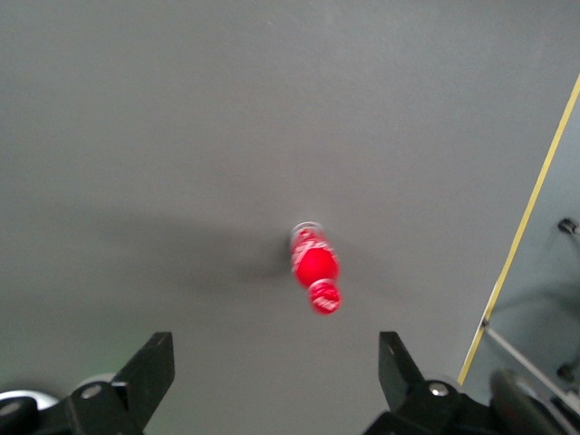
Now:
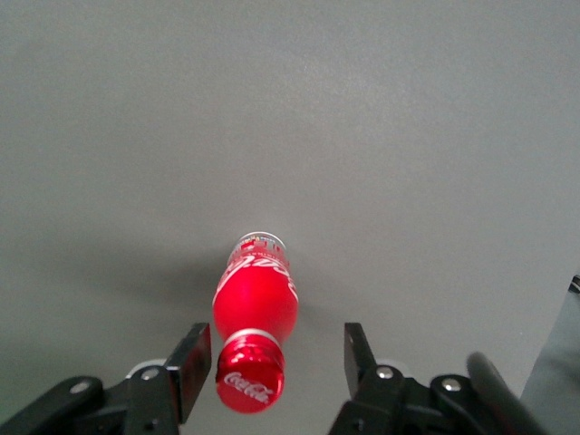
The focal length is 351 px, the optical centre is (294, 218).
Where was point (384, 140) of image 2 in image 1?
[382, 157]
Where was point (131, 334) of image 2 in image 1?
[234, 291]
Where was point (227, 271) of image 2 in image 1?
[298, 251]
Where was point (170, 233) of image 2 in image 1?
[252, 228]
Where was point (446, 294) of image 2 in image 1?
[429, 251]
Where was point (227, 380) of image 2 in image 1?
[314, 302]
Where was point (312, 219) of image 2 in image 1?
[339, 212]
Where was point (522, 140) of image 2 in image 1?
[474, 146]
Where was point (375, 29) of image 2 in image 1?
[371, 87]
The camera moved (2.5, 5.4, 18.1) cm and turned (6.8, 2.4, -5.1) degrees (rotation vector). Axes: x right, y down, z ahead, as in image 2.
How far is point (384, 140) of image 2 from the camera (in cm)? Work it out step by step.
Match in image 1: (382, 157)
Lens distortion: small
With the camera's turn undone = (382, 157) rotated by (-6.8, -2.4, 5.1) degrees = (369, 207)
Parallax in y = 207 − 140 = 67 px
Pixels from centre = 207 − 218 = -11 px
Depth = (focal length × move down − pixels from centre × move ahead) / parallax = (351 × 5.4 − (-11) × 18.1) / 67 = (1895.4 − (-199.1)) / 67 = 2094.5 / 67 = 31.3 cm
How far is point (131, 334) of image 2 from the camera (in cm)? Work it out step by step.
Match in image 1: (234, 291)
Lens distortion: small
With the camera's turn undone = (234, 291) rotated by (-6.8, -2.4, 5.1) degrees = (208, 330)
Parallax in x = 208 − 131 = 77 px
Pixels from centre = 208 − 294 = -86 px
Depth = (focal length × move right − pixels from centre × move ahead) / parallax = (351 × 2.5 − (-86) × 18.1) / 77 = (877.5 − (-1556.6)) / 77 = 2434.1 / 77 = 31.6 cm
